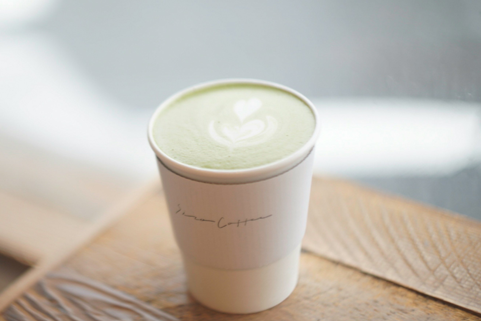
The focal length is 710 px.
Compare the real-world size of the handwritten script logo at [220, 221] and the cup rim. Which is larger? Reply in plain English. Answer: Going with the cup rim.
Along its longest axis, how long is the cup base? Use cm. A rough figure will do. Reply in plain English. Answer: 6 centimeters.
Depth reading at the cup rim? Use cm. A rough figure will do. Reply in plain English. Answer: About 35 centimeters from the camera.
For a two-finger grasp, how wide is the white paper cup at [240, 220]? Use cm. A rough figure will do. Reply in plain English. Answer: I'd estimate 7 centimeters.
